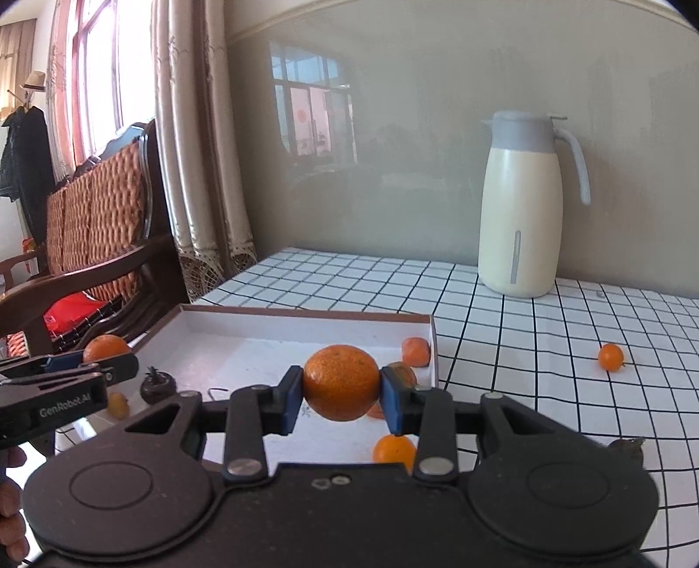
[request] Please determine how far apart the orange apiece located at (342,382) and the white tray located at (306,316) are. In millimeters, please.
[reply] approximately 250 millimeters
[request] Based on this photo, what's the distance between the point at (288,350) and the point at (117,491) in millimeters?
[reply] approximately 336 millimeters
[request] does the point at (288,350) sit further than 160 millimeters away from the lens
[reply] yes
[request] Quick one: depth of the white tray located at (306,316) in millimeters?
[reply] approximately 372 millimeters
